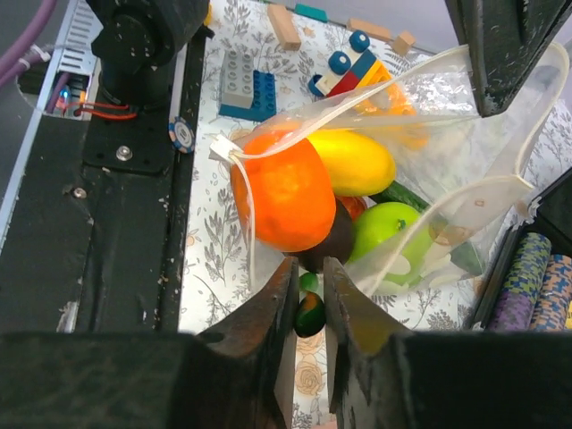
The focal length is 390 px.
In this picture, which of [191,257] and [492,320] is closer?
[191,257]

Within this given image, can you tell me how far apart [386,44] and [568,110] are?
42.2 cm

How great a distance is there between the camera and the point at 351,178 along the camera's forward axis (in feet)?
0.953

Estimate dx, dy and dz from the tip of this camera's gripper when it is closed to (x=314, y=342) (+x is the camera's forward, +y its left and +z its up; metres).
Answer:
(0.212, -0.017, -0.101)

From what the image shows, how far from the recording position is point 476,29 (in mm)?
171

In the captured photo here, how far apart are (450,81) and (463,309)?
30.8 centimetres

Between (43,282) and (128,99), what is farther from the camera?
(128,99)

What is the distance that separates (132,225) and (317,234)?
0.194 meters

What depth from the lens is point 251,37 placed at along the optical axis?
0.524m

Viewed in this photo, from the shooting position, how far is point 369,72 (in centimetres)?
50.8

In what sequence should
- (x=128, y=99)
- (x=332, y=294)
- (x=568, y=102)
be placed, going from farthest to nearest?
(x=568, y=102)
(x=128, y=99)
(x=332, y=294)

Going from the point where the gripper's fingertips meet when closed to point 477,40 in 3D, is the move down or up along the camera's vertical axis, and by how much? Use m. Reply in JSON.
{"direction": "up", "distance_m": 0.101}

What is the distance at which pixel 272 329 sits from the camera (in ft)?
0.269

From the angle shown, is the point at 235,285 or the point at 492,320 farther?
the point at 492,320

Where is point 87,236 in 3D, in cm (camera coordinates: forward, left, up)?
(33.9, 16.8, -1.9)

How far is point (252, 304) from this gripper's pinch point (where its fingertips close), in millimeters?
55

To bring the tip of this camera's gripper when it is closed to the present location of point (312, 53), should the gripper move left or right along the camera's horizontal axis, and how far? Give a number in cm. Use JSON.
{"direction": "right", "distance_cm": 2.9}

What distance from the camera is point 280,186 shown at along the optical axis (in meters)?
0.223

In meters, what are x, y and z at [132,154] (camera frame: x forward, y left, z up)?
(0.383, 0.147, 0.058)

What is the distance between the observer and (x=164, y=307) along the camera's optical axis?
0.335 m

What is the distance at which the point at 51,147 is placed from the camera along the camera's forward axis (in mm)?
366

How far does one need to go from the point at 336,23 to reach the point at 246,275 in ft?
1.521

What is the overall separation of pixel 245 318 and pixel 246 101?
37.4 cm

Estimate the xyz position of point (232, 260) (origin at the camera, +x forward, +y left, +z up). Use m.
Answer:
(0.373, 0.050, -0.044)

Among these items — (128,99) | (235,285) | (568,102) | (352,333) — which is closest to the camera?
(352,333)

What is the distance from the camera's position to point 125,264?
340 mm

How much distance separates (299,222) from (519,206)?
0.454 m
